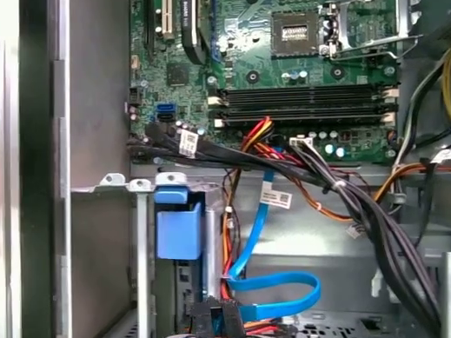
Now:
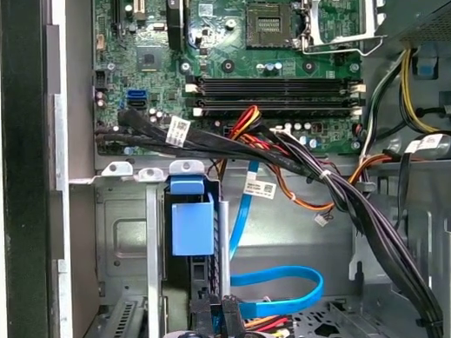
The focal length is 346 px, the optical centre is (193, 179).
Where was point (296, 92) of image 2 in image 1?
[323, 100]
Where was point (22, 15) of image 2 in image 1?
[34, 54]
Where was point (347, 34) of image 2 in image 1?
[381, 36]
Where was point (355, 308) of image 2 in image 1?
[391, 329]
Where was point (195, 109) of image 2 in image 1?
[216, 121]
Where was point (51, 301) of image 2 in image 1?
[54, 290]
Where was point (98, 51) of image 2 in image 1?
[133, 70]
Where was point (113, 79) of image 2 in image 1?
[146, 95]
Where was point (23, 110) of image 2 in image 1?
[34, 132]
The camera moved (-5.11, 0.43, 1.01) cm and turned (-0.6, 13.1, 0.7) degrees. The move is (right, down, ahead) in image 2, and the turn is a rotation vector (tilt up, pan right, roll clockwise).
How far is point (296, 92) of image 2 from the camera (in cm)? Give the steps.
Match in image 1: (323, 100)
Lens distortion: small
With the camera's turn undone = (323, 100) rotated by (0.6, -13.1, -0.7) degrees = (238, 100)
Disparity in x = 238 - 296 = -58 px
Pixels from centre = 238 - 193 = 45 px
Depth = (focal length × move right - pixels from centre × move ahead) / disparity = (346 × (-5.11) - 45 × 1.01) / (-58) = (-1768.06 - 45.45) / (-58) = -1813.51 / (-58) = 31.3 cm
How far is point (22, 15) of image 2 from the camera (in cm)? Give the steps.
Match in image 1: (34, 54)
Lens distortion: small
With the camera's turn undone = (34, 54) rotated by (0.6, -13.1, -0.7) degrees = (-78, 33)
Disparity in x = -78 - 22 = -100 px
Pixels from centre = -78 - 193 = -271 px
Depth = (focal length × move right - pixels from centre × move ahead) / disparity = (346 × (-5.11) - (-271) × 1.01) / (-100) = (-1768.06 - (-273.71)) / (-100) = -1494.35 / (-100) = 14.9 cm
